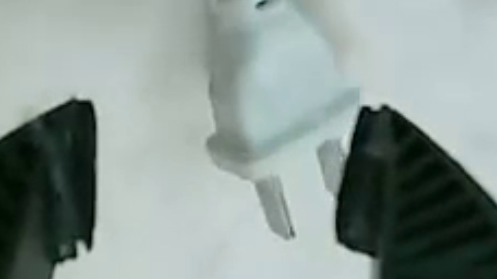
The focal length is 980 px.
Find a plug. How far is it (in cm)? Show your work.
Pixel: (284, 99)
Endpoints: (209, 78), (338, 73)
Size in pixels = √((338 - 209)² + (78 - 73)²) = 129 px
Real size ≈ 1.9 cm
Distance = focal length · real size / size in pixels = 980 · 1.9 / 129 = 14.4 cm
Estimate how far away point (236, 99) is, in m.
0.146
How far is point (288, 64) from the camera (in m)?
0.145
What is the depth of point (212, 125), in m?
0.162
